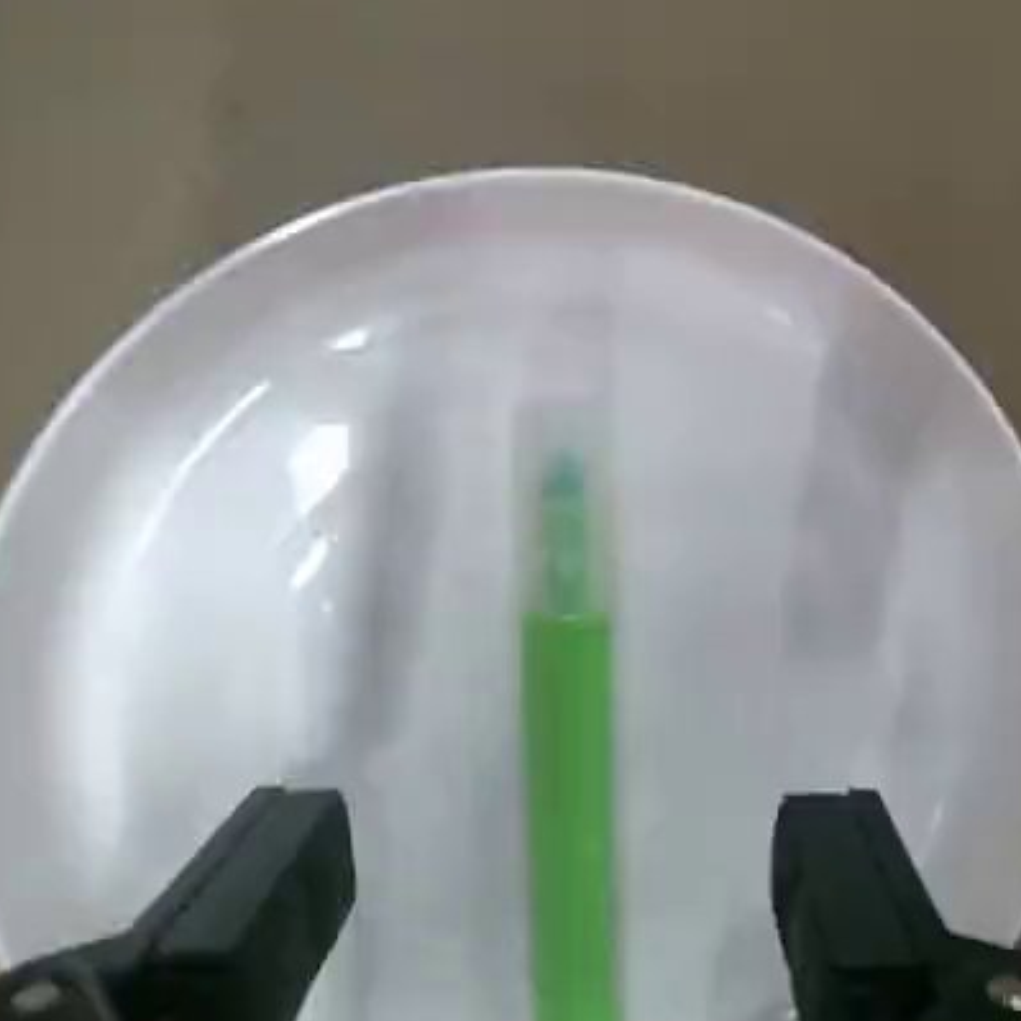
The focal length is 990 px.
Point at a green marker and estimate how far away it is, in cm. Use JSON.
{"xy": [569, 743], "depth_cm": 17.4}
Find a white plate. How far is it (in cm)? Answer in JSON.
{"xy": [113, 569], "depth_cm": 15.5}
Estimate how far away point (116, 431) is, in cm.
14.9
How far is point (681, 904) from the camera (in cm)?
18.2
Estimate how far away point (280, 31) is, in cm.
15.9
